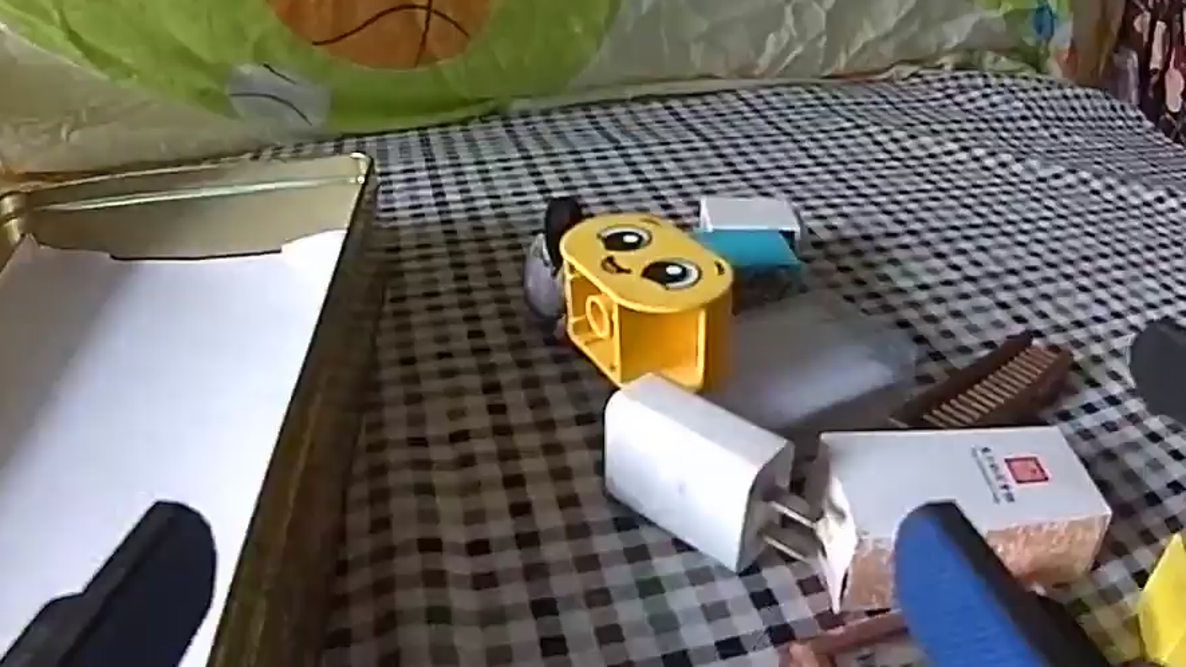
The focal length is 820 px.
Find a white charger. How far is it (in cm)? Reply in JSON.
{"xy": [690, 462], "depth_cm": 19.7}
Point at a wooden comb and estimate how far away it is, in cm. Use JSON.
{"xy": [1011, 385], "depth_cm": 24.7}
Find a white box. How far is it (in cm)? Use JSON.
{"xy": [1025, 486], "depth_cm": 18.4}
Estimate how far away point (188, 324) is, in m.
0.312
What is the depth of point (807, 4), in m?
0.559
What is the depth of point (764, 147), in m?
0.483
